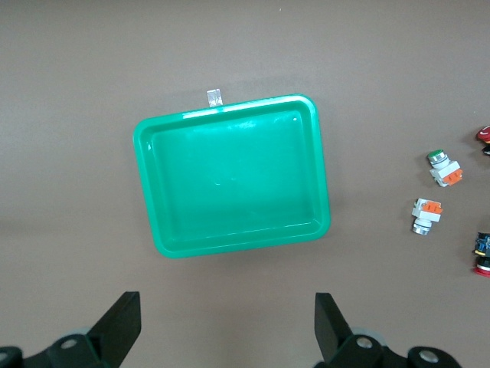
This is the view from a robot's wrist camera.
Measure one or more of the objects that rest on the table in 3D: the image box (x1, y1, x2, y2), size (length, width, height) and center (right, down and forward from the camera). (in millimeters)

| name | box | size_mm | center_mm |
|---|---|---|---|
| white orange toy | [412, 199, 443, 235] | [66, 47, 17] | [338, 62, 554] |
| green plastic tray | [133, 95, 330, 258] | [329, 263, 34] | [-22, -9, 551] |

